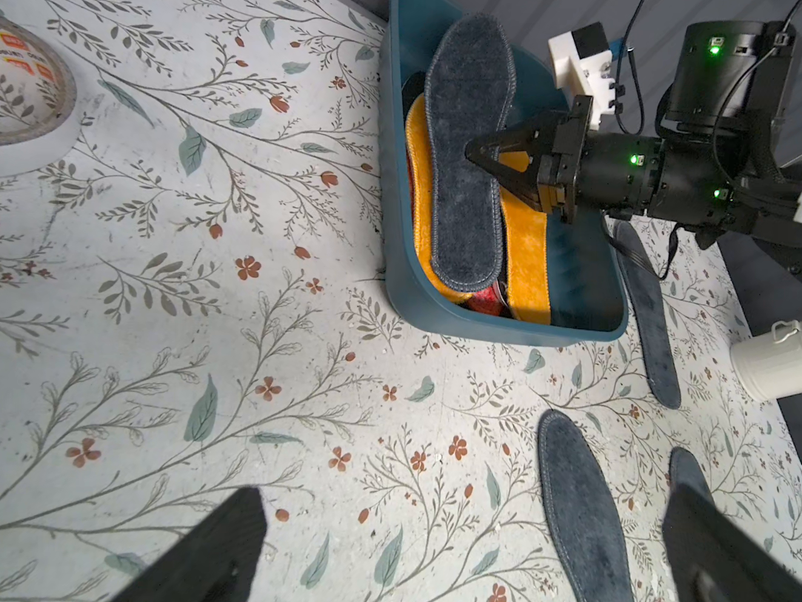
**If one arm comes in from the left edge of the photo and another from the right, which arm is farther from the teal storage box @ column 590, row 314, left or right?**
left

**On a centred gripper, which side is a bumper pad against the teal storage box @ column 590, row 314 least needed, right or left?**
left

